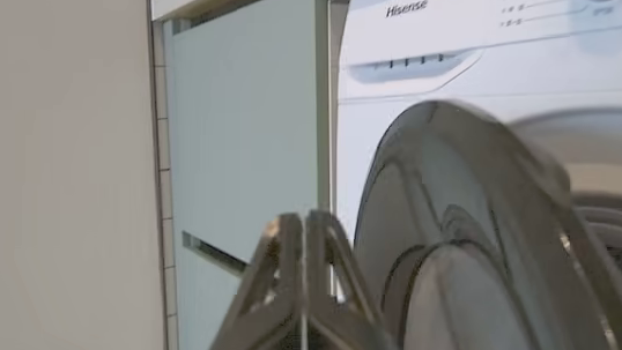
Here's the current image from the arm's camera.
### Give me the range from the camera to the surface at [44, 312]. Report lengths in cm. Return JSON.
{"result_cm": 99.5}

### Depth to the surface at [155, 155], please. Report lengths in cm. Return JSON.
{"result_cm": 104.9}

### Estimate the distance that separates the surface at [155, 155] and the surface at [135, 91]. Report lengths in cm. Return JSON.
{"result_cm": 12.2}

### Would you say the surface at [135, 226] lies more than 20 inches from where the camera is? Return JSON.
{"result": true}

